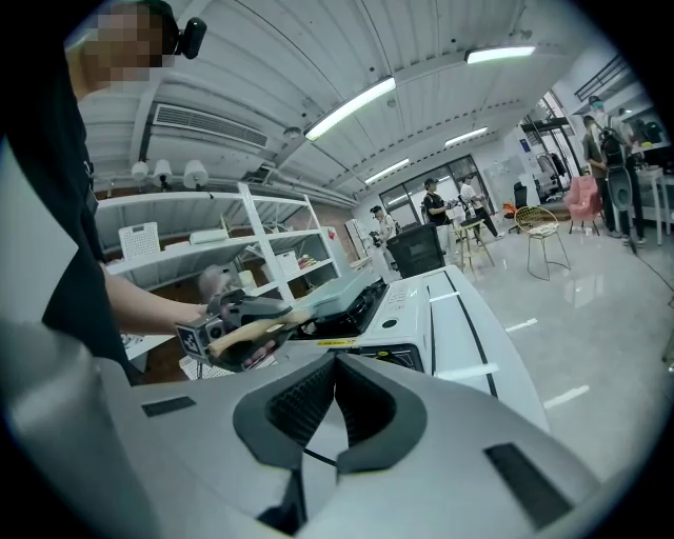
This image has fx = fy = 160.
Question: At what distance from the camera does the spot at x=412, y=188 appear? In m, please. A rough figure will do.
Answer: 4.2 metres

Question: Quick one: depth of the spot at x=402, y=305? In m, please. A rough figure will do.
Answer: 0.3 metres

Question: How far is the spot at x=402, y=305 from the spot at x=223, y=342? In m, please. A rough figure will do.
Answer: 0.3 metres

Question: Please determine whether the spot at x=286, y=136 is closer to the camera than the spot at x=223, y=342. Return a boolean.
Answer: false

Question: Would you say the spot at x=281, y=262 or the spot at x=325, y=154 is farther from the camera?
Answer: the spot at x=325, y=154

Question: how about the spot at x=305, y=192, is it farther than 5.2 metres from the camera
Return a boolean.
Answer: false

Question: Work out how far the spot at x=325, y=154 is from the spot at x=286, y=136. In m, please. A rough figure will do.
Answer: 1.4 metres

